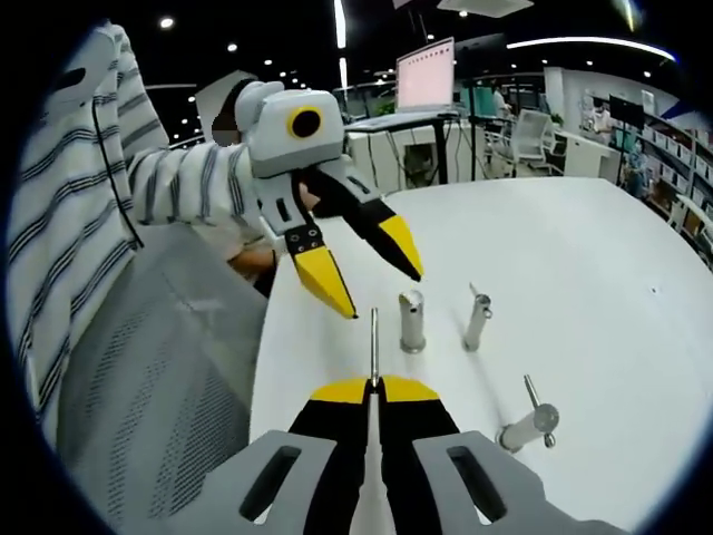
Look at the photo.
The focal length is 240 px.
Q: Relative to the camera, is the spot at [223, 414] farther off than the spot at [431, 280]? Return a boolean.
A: false
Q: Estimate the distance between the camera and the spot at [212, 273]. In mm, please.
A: 245
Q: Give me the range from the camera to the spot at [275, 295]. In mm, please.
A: 308
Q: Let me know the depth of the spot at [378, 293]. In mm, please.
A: 281
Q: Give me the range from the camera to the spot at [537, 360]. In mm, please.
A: 170
